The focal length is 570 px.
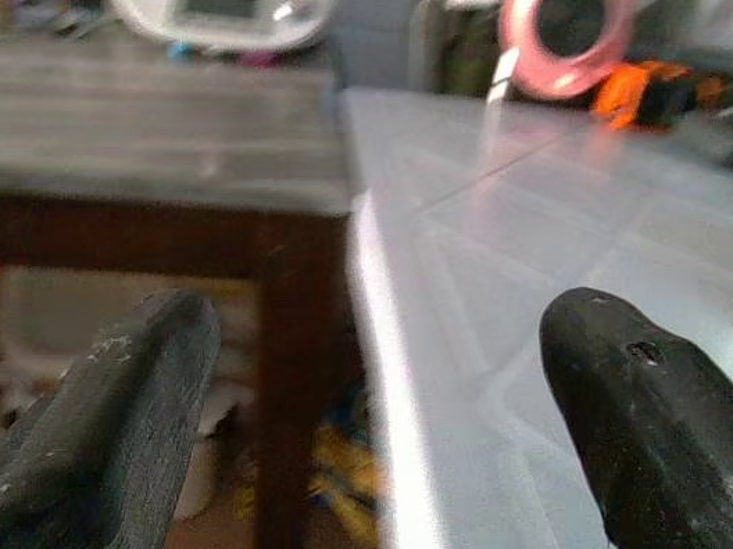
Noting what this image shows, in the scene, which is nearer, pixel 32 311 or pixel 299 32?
pixel 299 32

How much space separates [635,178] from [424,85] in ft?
1.79

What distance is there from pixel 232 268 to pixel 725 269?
0.33 metres

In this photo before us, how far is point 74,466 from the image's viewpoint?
0.06m

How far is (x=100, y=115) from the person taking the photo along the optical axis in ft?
1.47

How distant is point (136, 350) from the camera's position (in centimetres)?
7.2

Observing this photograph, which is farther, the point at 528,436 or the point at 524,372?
the point at 524,372

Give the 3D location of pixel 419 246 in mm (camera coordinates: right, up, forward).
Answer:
(29, 16, 317)

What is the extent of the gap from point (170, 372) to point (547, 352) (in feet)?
0.21

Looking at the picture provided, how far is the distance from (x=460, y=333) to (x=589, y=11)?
1.702 ft

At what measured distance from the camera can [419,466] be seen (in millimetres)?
178

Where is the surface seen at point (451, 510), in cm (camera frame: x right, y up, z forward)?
(2.5, -6.9, 16.3)

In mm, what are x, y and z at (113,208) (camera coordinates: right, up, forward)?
(-177, 46, 387)

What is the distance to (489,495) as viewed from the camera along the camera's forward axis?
0.17 m

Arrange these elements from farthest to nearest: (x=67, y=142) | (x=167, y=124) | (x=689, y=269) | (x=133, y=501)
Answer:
1. (x=167, y=124)
2. (x=67, y=142)
3. (x=689, y=269)
4. (x=133, y=501)

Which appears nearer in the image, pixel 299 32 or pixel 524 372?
pixel 524 372

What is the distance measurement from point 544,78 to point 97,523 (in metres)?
0.69

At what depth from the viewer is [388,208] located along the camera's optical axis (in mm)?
361

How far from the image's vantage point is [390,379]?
0.22 meters

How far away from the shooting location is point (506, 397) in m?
0.21

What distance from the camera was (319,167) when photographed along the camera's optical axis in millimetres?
408

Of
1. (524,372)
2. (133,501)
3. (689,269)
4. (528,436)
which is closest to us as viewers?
(133,501)
